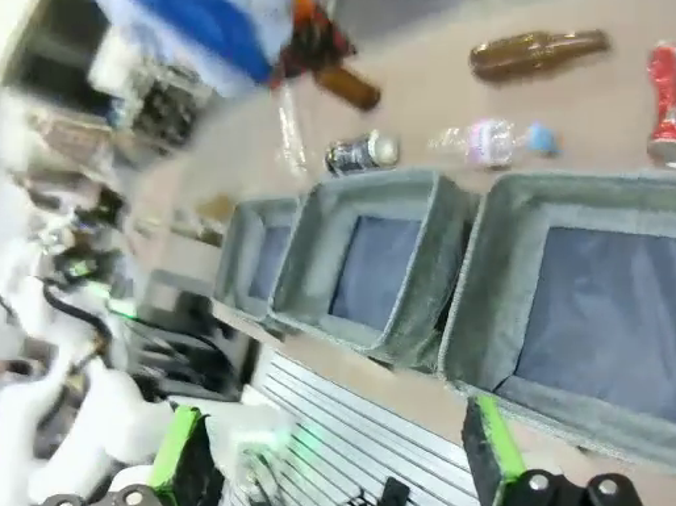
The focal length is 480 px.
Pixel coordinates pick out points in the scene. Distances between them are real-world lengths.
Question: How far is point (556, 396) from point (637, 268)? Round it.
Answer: approx. 6 inches

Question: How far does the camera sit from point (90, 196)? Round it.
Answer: approx. 191 inches

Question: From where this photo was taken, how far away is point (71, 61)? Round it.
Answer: approx. 180 inches

